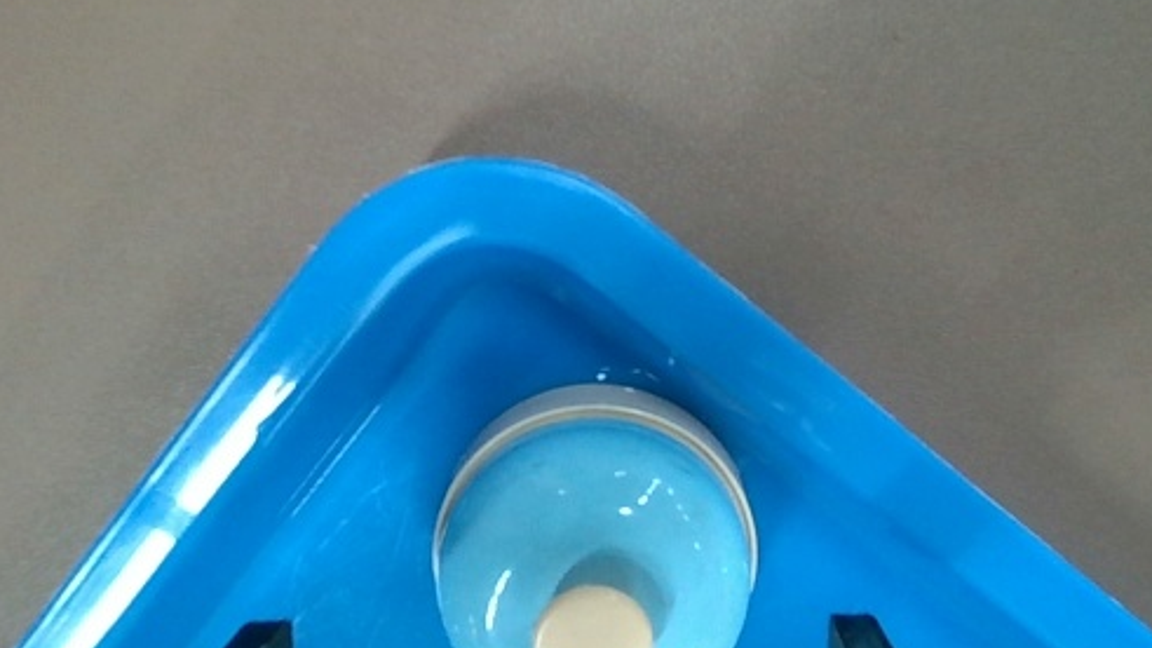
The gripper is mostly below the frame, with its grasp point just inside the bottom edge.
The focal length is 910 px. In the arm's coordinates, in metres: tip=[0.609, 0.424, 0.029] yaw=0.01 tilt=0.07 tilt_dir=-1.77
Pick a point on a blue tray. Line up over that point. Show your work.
Blue tray: at (242, 442)
Where the gripper would land: (560, 634)
Error right in the image ≈ -0.052 m
Error up in the image ≈ 0.040 m
Image right, in the arm's axes = (cos(yaw), sin(yaw)) = (cos(0.01), sin(0.01)) = (1.000, 0.010)
Image up, in the arm's axes = (-sin(yaw), cos(yaw)) = (-0.010, 1.000)
Move = error right × image right + error up × image up = -0.052 × (1.000, 0.010) + 0.040 × (-0.010, 1.000) = (-0.052, 0.039) m
New position = tip + move = (0.609, 0.424) + (-0.052, 0.039) = (0.557, 0.463) m
Distance to move = √((-0.052)² + 0.039²) = 0.065 m
Lined up before the move (within 0.02 m)? 0.065 ≥ 0.02, so no
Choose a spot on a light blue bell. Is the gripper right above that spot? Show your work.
Light blue bell: at (597, 559)
Where the gripper would land: (560, 634)
Error right in the image ≈ 0.007 m
Error up in the image ≈ 0.019 m
Image right, in the arm's axes = (cos(yaw), sin(yaw)) = (cos(0.01), sin(0.01)) = (1.000, 0.010)
Image up, in the arm's axes = (-sin(yaw), cos(yaw)) = (-0.010, 1.000)
Move = error right × image right + error up × image up = 0.007 × (1.000, 0.010) + 0.019 × (-0.010, 1.000) = (0.007, 0.019) m
New position = tip + move = (0.609, 0.424) + (0.007, 0.019) = (0.616, 0.443) m
Distance to move = √(0.007² + 0.019²) = 0.02025 m
Lined up (within 0.02 m)? 0.02025 ≥ 0.02, so no
